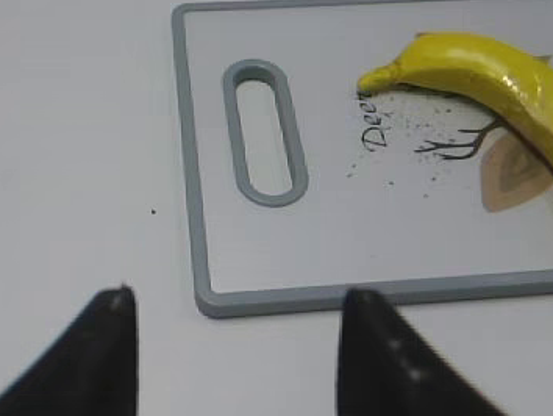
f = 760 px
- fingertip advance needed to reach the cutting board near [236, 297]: 9.0 in
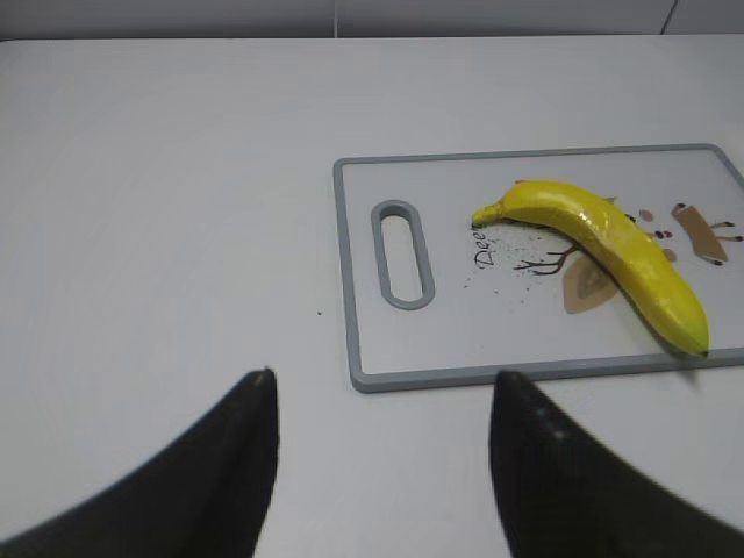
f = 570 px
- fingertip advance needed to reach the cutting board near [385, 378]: 8.9 in
